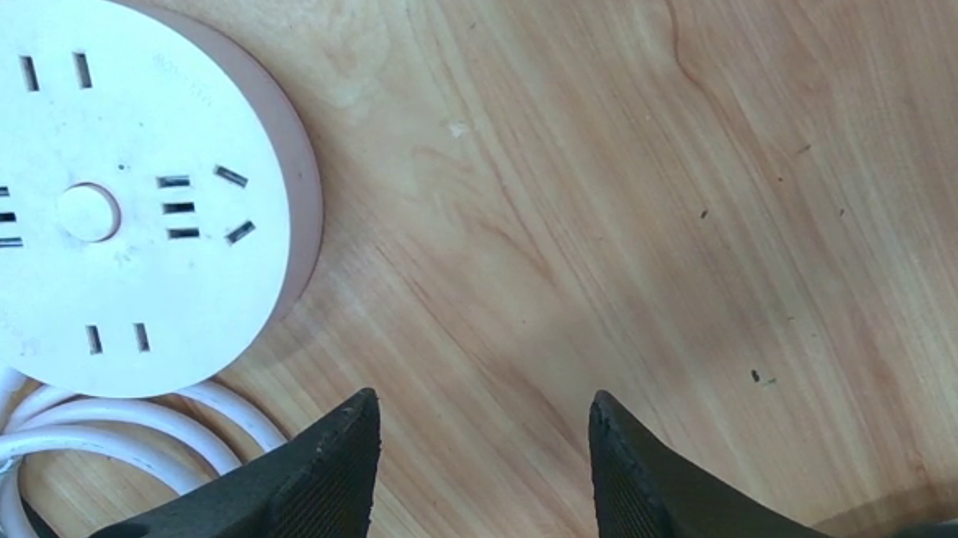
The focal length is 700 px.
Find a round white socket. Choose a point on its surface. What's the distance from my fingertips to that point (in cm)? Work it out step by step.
Where the fingertips would meet: at (482, 405), depth ≈ 14.9 cm
Round white socket: at (102, 178), depth ≈ 16.9 cm
Forward = object depth - fingertip depth = 16.9 - 14.9 = 2.0 cm
Right of the fingertips ≈ -9.3 cm
Down from the fingertips ≈ -5.2 cm
Straight-line distance = sqrt(forward^2 + right^2 + down^2) = sqrt(2.0^2 + (-9.3)^2 + (-5.2)^2) = 10.8 cm
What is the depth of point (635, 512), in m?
0.088
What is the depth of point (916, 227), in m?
0.199
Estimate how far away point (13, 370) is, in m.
0.200
